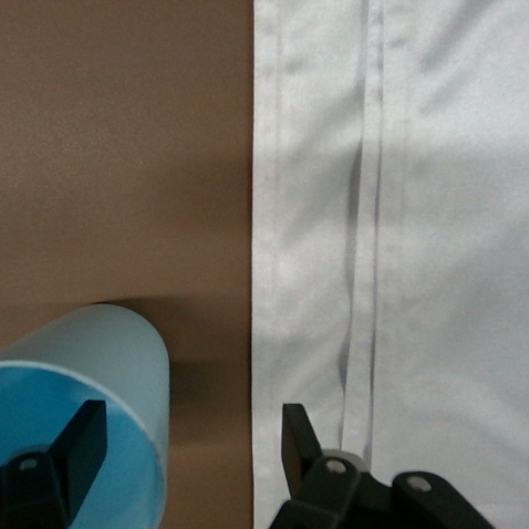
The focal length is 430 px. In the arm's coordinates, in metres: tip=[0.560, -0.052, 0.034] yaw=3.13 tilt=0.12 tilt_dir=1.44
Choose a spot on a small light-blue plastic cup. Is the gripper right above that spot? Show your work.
Small light-blue plastic cup: pixel (7, 406)
Going straight down, the gripper lands at: (199, 384)
Offset right in the picture: about -0.075 m
Offset up in the picture: about 0.006 m, ignoring height (the point only appears below the landing spot because of the viewpoint)
Picture right, in the arm's axes = (cos(yaw), sin(yaw)) = (cos(3.13), sin(3.13)) = (-1.000, 0.012)
Picture up, in the arm's axes = (-sin(yaw), cos(yaw)) = (-0.012, -1.000)
Move = offset right * picture right + offset up * picture up = -0.075 * (-1.000, 0.012) + 0.006 * (-0.012, -1.000) = (0.075, -0.007) m
Target = tip + move = (0.560, -0.052) + (0.075, -0.007) = (0.635, -0.059) m
Distance to move = sqrt(0.075^2 + (-0.007)^2) = 0.075 m
Lined up (within 0.02 m)? 0.075 >= 0.02, so no
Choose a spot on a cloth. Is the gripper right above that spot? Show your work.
Cloth: pixel (412, 118)
Going straight down, the gripper lands at: (199, 384)
Offset right in the picture: about 0.090 m
Offset up in the picture: about 0.118 m
Picture right, in the arm's axes = (cos(yaw), sin(yaw)) = (cos(3.13), sin(3.13)) = (-1.000, 0.012)
Picture up, in the arm's axes = (-sin(yaw), cos(yaw)) = (-0.012, -1.000)
Move = offset right * picture right + offset up * picture up = 0.090 * (-1.000, 0.012) + 0.118 * (-0.012, -1.000) = (-0.091, -0.117) m
Target = tip + move = (0.560, -0.052) + (-0.091, -0.117) = (0.469, -0.169) m
Distance to move = sqrt((-0.091)^2 + (-0.117)^2) = 0.148 m
Lined up (within 0.02 m)? 0.148 >= 0.02, so no
